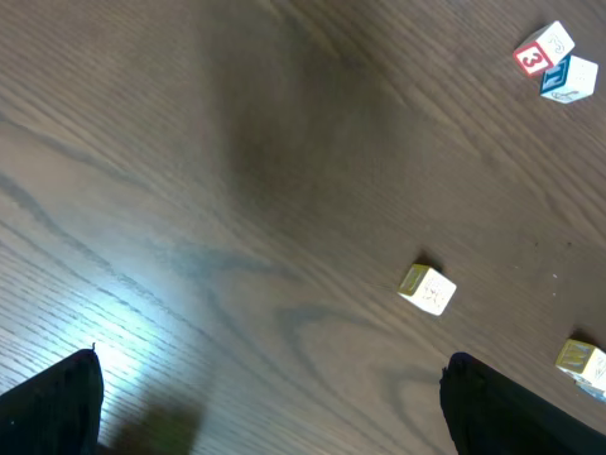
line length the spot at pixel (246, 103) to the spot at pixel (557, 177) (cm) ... 31.0
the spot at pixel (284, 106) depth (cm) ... 34.8
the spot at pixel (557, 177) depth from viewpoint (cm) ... 41.8
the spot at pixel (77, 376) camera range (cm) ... 8.1
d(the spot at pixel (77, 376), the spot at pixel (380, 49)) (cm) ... 36.5
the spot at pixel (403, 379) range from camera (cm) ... 37.5
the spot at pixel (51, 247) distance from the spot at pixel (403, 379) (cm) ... 31.7
